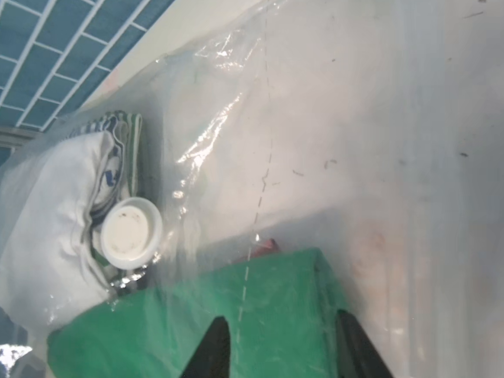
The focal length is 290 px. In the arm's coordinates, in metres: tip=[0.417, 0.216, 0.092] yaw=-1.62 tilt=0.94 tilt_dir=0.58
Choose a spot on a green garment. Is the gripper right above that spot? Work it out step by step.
Green garment: at (121, 353)
Going straight down, the gripper lands at: (374, 290)
Gap right in the image ~ -0.194 m
Gap up in the image ~ -0.061 m
Image right, in the arm's axes = (cos(yaw), sin(yaw)) = (cos(-1.62), sin(-1.62)) = (-0.049, -0.999)
Image up, in the arm's axes = (-sin(yaw), cos(yaw)) = (0.999, -0.049)
Move = gap right * image right + gap up * image up = -0.194 * (-0.049, -0.999) + (-0.061) * (0.999, -0.049) = (-0.051, 0.197) m
Target = tip + move = (0.417, 0.216) + (-0.051, 0.197) = (0.366, 0.413) m
Distance to move = sqrt((-0.051)**2 + 0.197**2) = 0.203 m
Lined up (within 0.02 m)? 0.203 >= 0.02, so no
